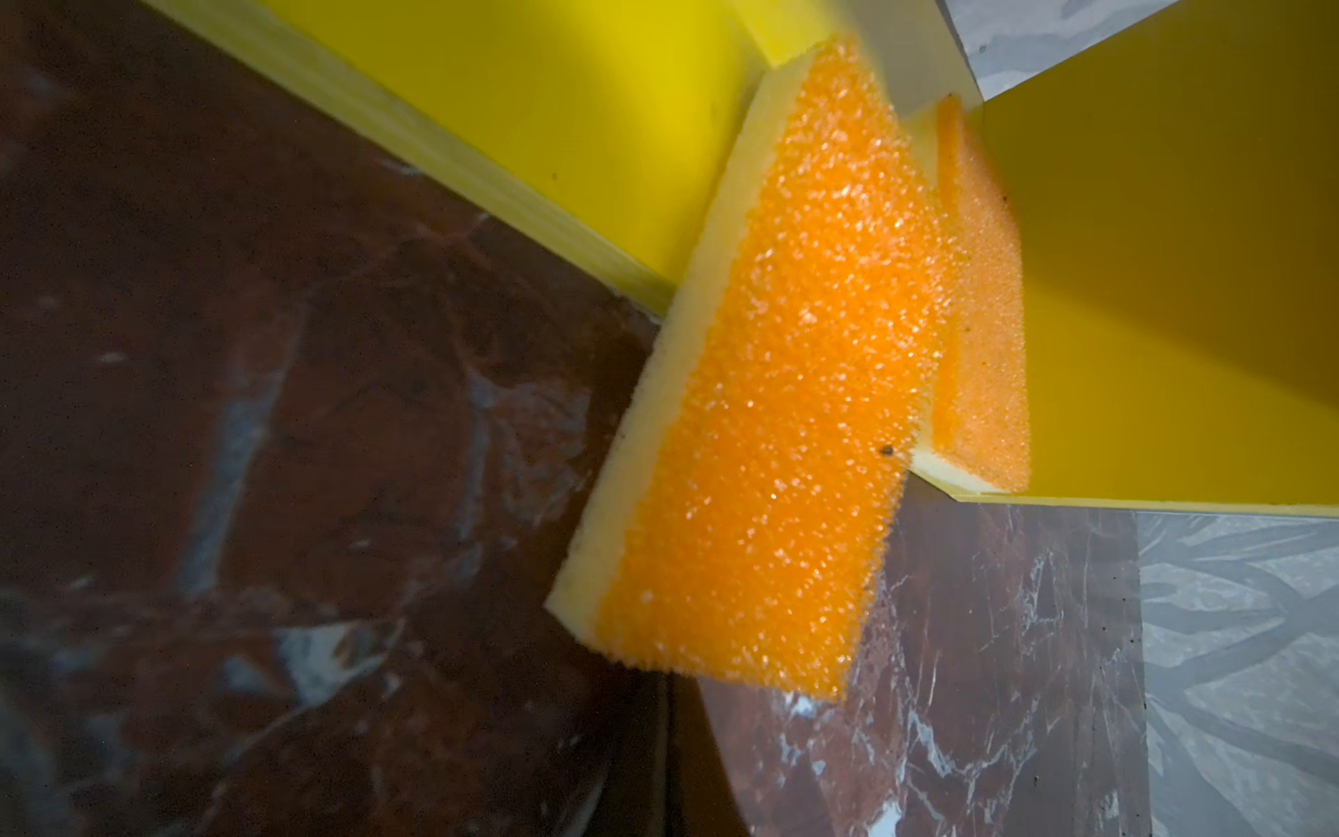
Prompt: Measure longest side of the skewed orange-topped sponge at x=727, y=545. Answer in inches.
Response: 4.6 inches

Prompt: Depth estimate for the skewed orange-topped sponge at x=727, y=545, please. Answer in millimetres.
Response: 80 millimetres

